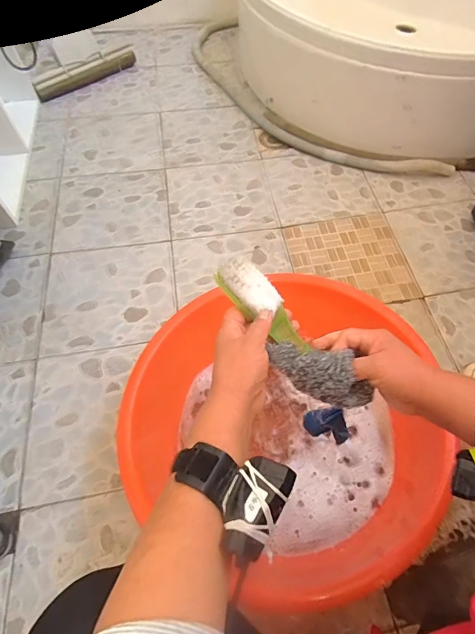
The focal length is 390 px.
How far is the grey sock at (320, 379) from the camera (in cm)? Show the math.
Opposite edges: (267, 343), (372, 400)
Real span ≈ 12.1 cm
Span in pixels = √((372 - 267)² + (400 - 343)²) = 119 px
Distance from the camera = focal length × real span / span in pixels = 390 × 12.1 / 119 = 39.7 cm
